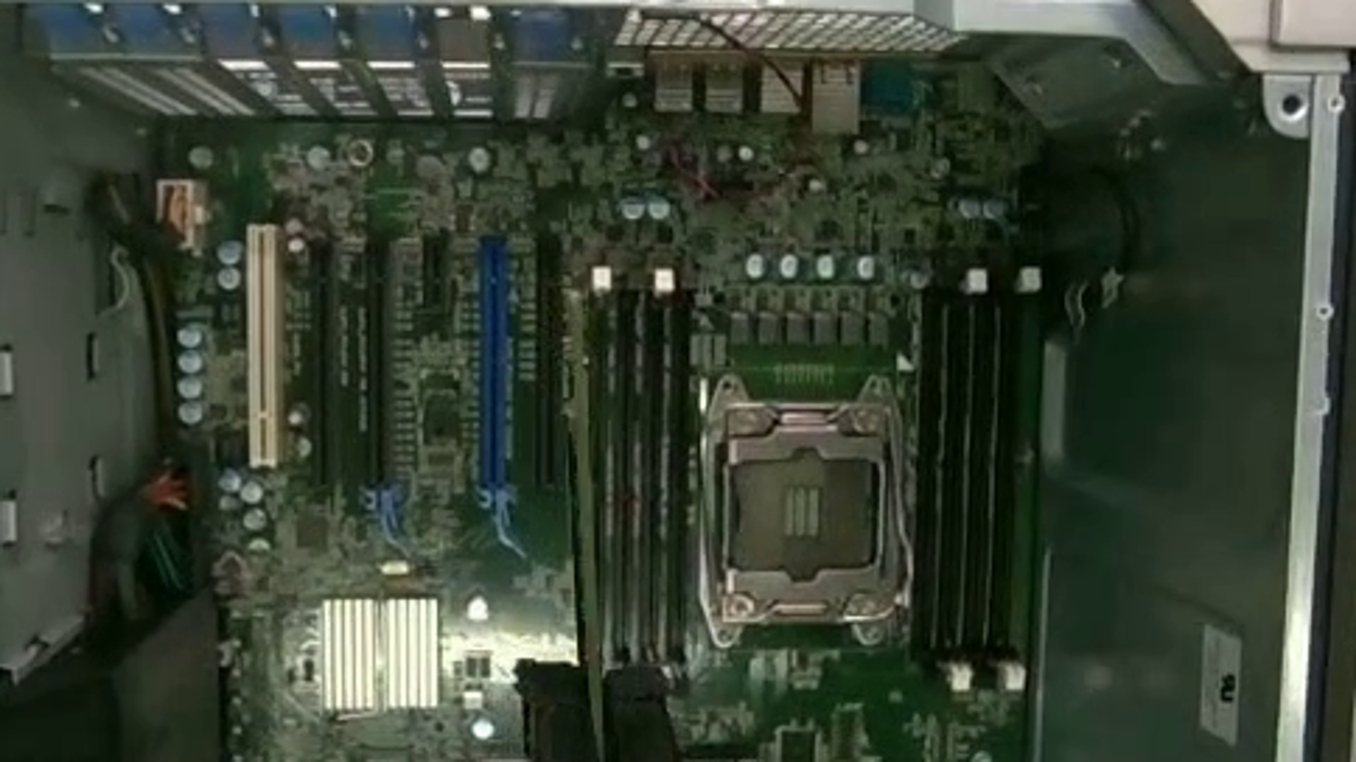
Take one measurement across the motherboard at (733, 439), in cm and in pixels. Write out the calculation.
Real size ≈ 31.5 cm
Endpoints: (183, 439), (1032, 439)
Size in pixels = 1032 - 183 = 849 px
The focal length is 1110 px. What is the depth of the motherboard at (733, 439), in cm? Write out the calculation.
Depth = focal length * real size / size in pixels = 1110 * 31.5 / 849 = 41.2 cm
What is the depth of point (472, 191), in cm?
40.1
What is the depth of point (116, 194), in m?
0.34
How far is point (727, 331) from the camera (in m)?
0.41
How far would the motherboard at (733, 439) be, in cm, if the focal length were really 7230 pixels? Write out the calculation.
Depth = focal length * real size / size in pixels = 7230 * 31.5 / 849 = 268.3 cm
